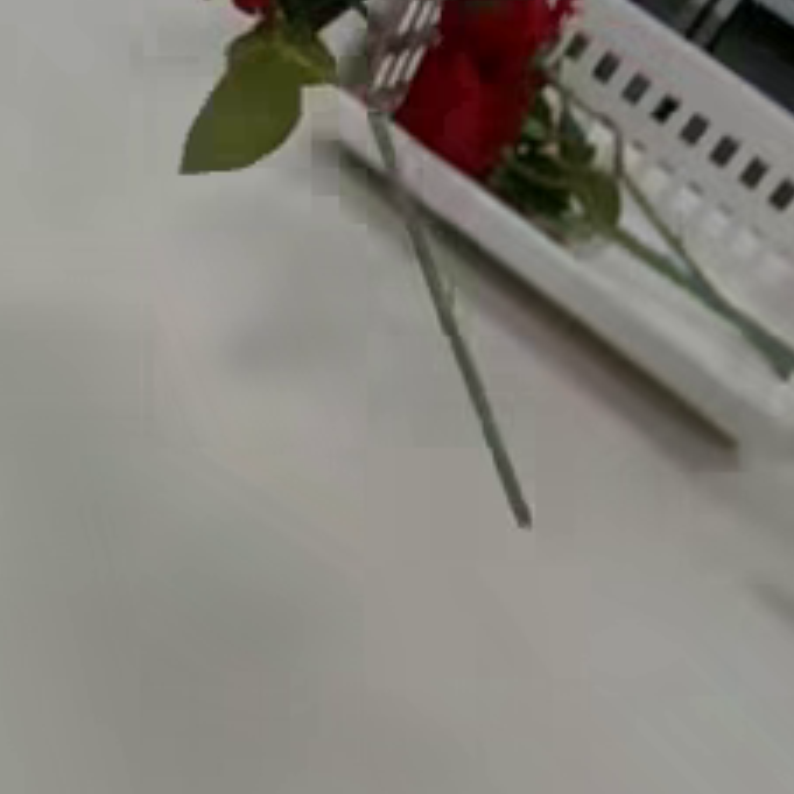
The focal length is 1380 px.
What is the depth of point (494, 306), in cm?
75.9
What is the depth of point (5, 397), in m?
0.508
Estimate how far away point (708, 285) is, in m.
0.899
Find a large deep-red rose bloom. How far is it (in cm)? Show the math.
Location: (477, 85)
Edge pixels: (434, 45), (537, 89)
Size in pixels = sqrt((537 - 434)**2 + (89 - 45)**2) = 112 px
Actual size ~ 6.7 cm
Distance = focal length * actual size / size in pixels = 1380 * 6.7 / 112 = 82.6 cm
